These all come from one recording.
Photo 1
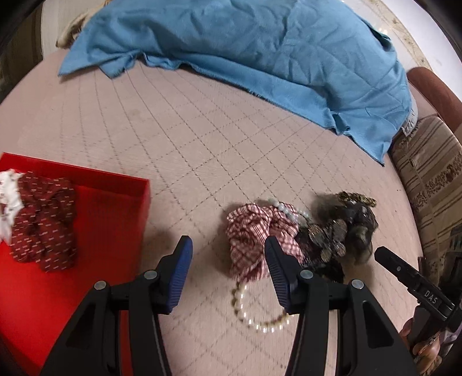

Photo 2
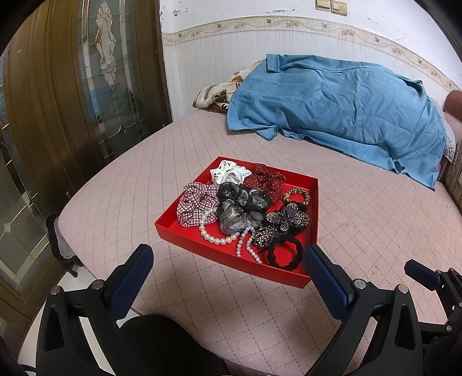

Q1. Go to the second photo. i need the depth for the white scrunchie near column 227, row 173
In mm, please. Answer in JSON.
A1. {"result_mm": 344}

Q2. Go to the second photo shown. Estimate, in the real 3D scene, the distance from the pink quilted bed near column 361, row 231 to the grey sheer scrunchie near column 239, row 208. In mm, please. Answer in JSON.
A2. {"result_mm": 251}

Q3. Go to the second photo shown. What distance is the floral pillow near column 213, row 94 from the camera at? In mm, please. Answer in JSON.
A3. {"result_mm": 771}

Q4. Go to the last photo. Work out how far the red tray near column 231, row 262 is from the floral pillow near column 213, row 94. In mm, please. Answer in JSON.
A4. {"result_mm": 774}

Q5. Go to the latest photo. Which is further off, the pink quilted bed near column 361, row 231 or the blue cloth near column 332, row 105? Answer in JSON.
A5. {"result": "blue cloth"}

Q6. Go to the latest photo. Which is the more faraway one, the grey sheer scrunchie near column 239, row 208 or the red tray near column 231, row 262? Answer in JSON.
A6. {"result": "grey sheer scrunchie"}

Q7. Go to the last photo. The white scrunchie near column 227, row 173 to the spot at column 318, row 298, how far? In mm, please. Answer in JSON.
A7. {"result_mm": 268}

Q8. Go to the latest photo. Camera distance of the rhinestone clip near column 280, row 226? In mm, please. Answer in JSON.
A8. {"result_mm": 243}

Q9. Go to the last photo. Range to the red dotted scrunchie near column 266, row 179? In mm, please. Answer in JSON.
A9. {"result_mm": 366}

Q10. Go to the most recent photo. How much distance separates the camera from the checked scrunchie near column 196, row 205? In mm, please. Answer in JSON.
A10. {"result_mm": 294}

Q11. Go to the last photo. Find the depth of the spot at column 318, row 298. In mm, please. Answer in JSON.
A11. {"result_mm": 189}

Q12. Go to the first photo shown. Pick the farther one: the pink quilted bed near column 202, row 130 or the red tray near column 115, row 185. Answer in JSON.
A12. {"result": "pink quilted bed"}

